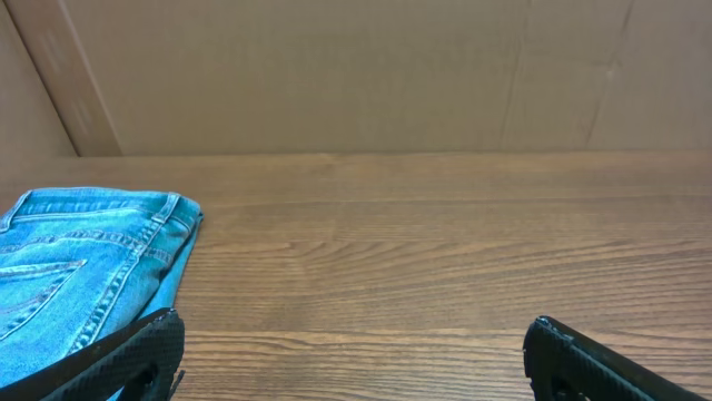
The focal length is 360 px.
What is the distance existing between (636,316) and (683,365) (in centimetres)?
4.6

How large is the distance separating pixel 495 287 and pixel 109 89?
64.5 centimetres

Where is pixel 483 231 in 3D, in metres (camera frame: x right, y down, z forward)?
(0.146, 0.034, 0.417)

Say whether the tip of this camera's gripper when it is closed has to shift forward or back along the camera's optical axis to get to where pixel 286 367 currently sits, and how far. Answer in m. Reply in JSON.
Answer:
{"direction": "forward", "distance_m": 0.176}

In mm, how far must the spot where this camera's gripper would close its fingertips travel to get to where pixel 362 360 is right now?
200

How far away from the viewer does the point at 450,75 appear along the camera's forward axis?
553 millimetres

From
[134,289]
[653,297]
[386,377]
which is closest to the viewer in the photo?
[386,377]

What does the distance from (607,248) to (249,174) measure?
1.573 ft

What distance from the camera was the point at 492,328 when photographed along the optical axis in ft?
0.977

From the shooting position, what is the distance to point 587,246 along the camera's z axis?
38.7 cm

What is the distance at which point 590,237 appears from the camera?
0.400 metres

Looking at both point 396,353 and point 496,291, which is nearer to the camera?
point 396,353

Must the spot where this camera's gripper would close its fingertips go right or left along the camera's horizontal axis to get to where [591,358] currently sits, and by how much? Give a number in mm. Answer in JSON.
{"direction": "right", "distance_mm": 47}

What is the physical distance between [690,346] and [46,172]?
0.846 metres

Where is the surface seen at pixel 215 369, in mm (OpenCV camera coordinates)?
(-107, 126, 271)

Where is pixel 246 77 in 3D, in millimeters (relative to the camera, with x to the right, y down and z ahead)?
(-174, -195, 565)

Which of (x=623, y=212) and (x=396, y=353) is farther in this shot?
(x=623, y=212)

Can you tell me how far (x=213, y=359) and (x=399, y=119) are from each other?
445mm

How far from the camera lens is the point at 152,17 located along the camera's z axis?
523mm

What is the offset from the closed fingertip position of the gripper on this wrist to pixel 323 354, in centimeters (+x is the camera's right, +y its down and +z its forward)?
(-2.6, 8.5, 18.5)

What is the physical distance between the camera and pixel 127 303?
0.286 m

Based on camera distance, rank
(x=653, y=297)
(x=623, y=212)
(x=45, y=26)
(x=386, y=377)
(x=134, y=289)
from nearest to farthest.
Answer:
(x=386, y=377) → (x=134, y=289) → (x=653, y=297) → (x=623, y=212) → (x=45, y=26)

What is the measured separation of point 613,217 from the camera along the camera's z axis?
1.425 feet

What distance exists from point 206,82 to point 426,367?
1.718 feet

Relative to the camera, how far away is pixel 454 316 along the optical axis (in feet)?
1.015

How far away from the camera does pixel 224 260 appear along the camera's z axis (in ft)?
1.251

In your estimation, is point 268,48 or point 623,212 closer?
point 623,212
